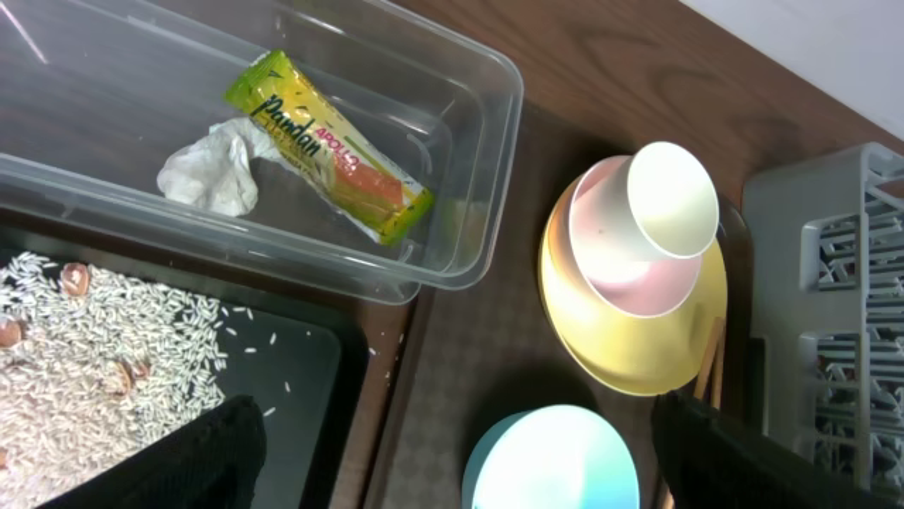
Q: If the two vertical halves of the frame changed places, would the part of the pink bowl at (644, 289) be found to the left of the centre line?
A: yes
Q: A person stands across from the camera looking straight at it. To that person, is the white tissue on the right or left side of the green-and-yellow wrapper?
A: right
Q: If the photo were rotated 90 degrees clockwise, would the rice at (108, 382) appear above or below the green-and-yellow wrapper?
A: above
Q: Which direction, left or right, would you tug the yellow plate at (639, 354) to get it nearer the middle of the image?
A: left
